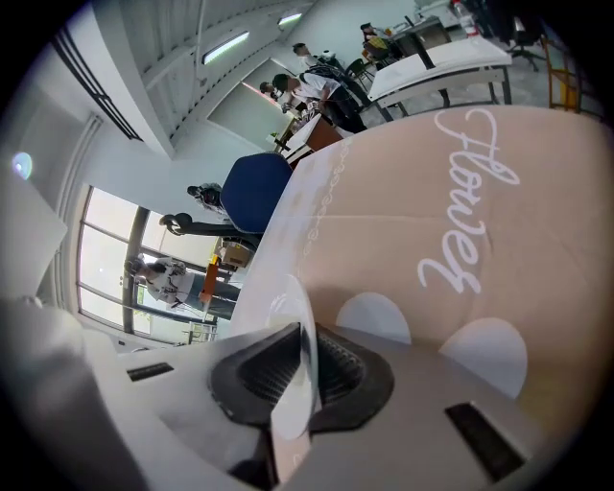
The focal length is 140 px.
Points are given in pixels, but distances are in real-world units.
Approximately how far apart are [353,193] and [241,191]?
2.359 feet

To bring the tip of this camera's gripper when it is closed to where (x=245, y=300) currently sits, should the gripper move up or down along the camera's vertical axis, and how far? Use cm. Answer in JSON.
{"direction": "down", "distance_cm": 4.3}

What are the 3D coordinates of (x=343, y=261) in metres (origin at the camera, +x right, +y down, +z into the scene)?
(0.032, 0.009, 0.124)

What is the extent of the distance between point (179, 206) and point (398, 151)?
369.3 centimetres

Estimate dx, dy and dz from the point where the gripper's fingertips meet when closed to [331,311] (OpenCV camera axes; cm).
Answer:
(2.8, -0.2, 1.0)

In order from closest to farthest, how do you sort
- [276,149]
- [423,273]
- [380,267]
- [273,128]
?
[423,273], [380,267], [276,149], [273,128]

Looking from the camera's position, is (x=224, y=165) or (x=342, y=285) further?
(x=224, y=165)

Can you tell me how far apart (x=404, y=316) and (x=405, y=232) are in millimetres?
56

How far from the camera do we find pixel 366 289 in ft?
0.33

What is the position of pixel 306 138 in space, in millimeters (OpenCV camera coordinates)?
(-3, -936, 1027)

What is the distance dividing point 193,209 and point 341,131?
3202 mm

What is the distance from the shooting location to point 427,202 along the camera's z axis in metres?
0.08

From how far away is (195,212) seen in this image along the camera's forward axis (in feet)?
8.58

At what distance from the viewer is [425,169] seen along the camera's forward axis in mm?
85

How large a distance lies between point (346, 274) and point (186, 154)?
3.86 metres

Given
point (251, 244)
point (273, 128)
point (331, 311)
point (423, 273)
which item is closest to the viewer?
point (423, 273)

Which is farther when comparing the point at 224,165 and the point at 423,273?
the point at 224,165

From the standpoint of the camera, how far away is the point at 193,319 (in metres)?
2.98

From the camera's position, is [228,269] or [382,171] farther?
[228,269]

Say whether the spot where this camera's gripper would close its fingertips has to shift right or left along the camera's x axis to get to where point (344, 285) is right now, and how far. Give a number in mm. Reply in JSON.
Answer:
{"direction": "right", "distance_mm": 38}

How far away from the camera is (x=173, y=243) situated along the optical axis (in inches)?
102.68

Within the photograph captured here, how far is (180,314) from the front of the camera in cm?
282.3

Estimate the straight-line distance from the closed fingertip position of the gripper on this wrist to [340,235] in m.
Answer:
0.09

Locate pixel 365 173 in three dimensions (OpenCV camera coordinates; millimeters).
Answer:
(61, -82, 136)

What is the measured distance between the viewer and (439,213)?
0.07 metres

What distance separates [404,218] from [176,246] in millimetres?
3981

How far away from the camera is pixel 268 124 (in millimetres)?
2937
